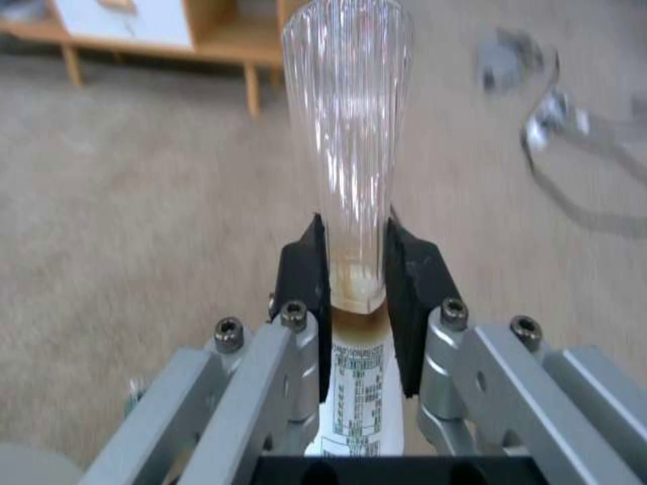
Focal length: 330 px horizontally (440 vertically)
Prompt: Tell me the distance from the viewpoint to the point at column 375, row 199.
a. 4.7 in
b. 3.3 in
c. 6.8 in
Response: a

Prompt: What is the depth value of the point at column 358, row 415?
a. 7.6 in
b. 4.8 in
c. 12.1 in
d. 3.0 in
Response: b

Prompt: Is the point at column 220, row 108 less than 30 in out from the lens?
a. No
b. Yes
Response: a

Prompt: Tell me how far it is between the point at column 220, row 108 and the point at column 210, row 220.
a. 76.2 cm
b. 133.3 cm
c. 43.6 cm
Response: c

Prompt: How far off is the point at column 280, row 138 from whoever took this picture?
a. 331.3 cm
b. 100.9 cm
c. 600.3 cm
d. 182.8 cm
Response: b

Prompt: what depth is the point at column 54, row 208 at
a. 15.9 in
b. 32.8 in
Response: b

